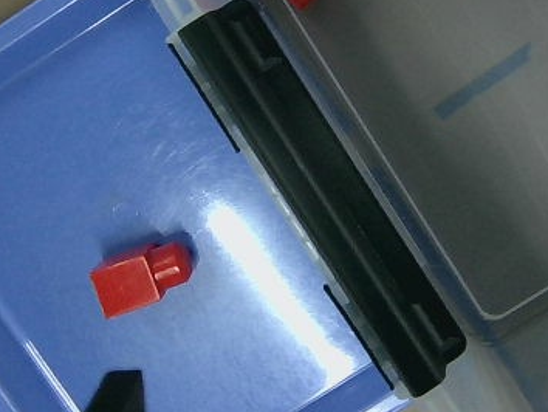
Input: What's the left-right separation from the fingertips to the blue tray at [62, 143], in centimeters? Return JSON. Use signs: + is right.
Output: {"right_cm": -17.5}
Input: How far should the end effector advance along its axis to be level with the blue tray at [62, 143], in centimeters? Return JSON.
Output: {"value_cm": 30.8}
